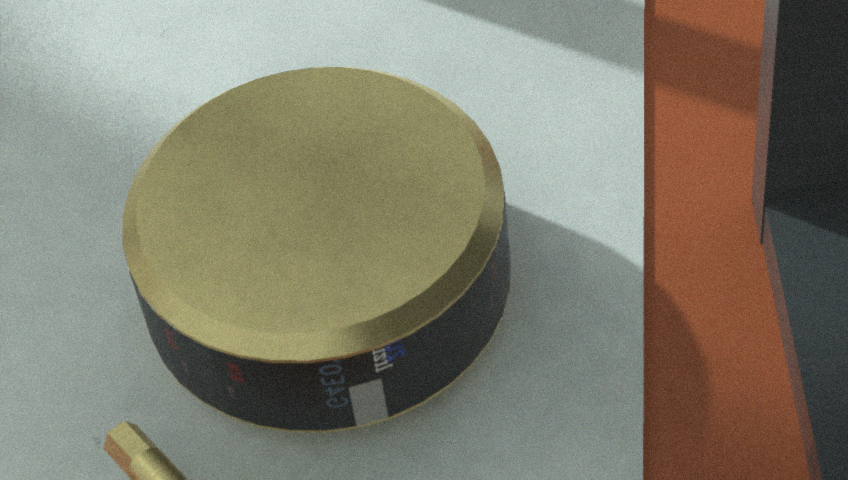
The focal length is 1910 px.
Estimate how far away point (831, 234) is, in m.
0.428
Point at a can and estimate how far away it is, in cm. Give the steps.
Position in the image: (320, 248)
Opposite edges: (137, 295), (505, 203)
Size in the image = √((505 - 137)² + (295 - 203)²) = 379 px
Actual size ≈ 8.2 cm
Distance from the camera = focal length × actual size / size in the image = 1910 × 8.2 / 379 = 41.3 cm
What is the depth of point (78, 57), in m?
0.503
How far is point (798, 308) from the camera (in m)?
0.416
